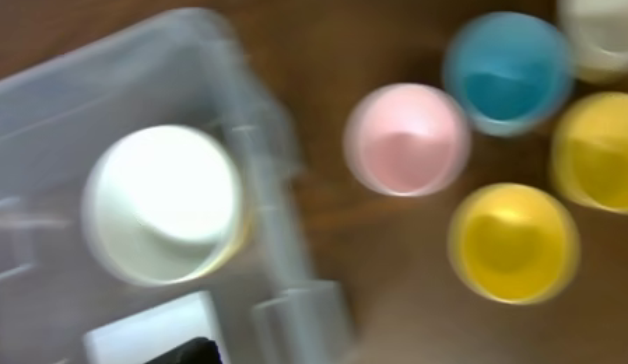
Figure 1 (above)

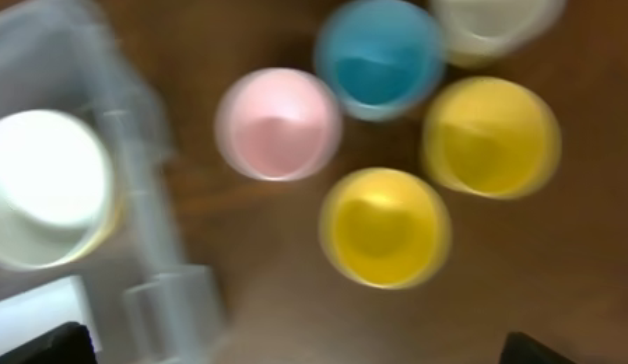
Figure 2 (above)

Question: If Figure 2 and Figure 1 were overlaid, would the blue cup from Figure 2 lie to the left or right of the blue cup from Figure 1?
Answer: Left.

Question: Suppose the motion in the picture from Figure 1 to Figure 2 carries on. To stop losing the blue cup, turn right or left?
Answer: Left.

